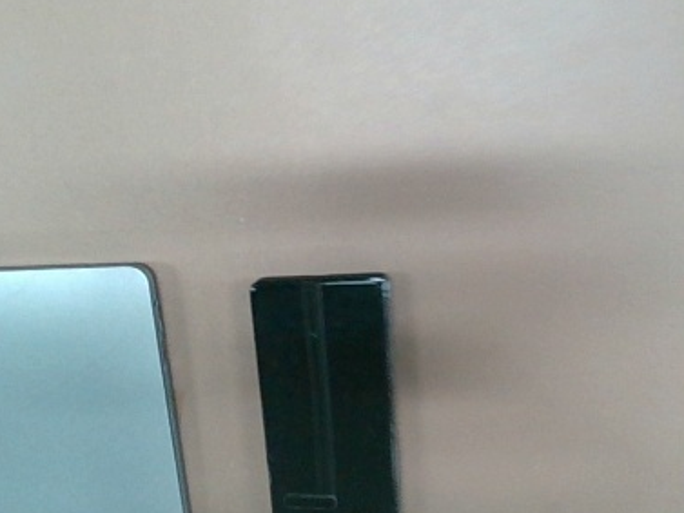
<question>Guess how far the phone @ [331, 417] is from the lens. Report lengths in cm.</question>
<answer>37.2</answer>
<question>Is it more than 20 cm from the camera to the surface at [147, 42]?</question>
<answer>yes</answer>
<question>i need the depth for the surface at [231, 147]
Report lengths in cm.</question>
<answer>35.5</answer>
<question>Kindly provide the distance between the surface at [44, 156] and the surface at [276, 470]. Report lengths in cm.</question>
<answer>20.2</answer>
